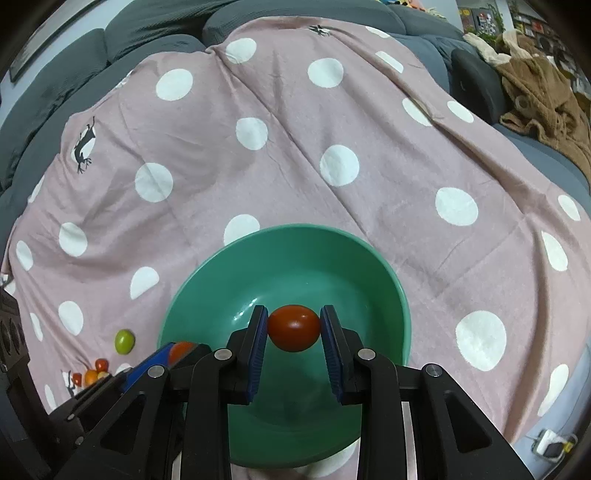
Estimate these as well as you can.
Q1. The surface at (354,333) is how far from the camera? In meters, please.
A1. 0.096 m

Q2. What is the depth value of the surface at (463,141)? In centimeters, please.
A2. 25.8 cm

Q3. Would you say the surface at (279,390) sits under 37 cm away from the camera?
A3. yep

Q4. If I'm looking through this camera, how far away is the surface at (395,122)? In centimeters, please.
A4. 29.6 cm

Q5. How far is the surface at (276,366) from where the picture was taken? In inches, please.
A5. 8.0 in

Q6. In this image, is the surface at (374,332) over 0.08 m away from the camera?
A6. yep

